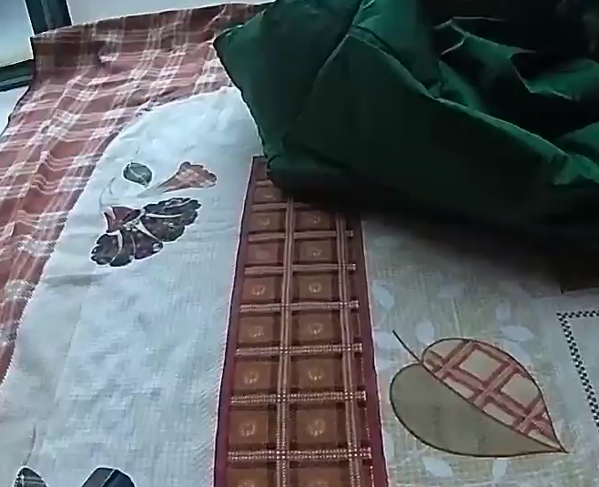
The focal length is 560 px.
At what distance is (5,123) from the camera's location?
649 mm

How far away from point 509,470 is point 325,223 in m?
0.226

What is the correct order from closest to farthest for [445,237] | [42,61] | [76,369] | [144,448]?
[144,448] < [76,369] < [445,237] < [42,61]

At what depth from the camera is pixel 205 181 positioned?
1.559ft

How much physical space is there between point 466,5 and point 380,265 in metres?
0.206

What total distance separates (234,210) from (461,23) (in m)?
0.226

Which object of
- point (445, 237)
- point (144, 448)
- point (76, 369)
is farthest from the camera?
point (445, 237)

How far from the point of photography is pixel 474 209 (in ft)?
1.174

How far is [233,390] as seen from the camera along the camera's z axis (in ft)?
1.026

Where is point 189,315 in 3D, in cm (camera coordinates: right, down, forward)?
(-7.3, 4.6, 36.2)

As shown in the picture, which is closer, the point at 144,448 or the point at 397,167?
the point at 144,448

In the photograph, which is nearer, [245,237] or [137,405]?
[137,405]

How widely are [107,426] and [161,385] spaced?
0.041 meters

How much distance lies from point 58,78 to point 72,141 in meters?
0.191

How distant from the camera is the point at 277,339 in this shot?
339 mm

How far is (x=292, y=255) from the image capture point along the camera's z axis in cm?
39.4

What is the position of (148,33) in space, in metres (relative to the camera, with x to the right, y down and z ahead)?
(-0.209, -0.288, 0.706)

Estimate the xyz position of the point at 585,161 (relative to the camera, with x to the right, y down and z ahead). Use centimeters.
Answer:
(18.8, -5.9, 33.4)

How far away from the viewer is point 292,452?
27.9 centimetres

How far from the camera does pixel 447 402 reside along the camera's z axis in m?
0.290

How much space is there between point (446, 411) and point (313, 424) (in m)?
0.073

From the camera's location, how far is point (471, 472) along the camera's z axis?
10.12 inches

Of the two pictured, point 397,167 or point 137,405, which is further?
point 397,167
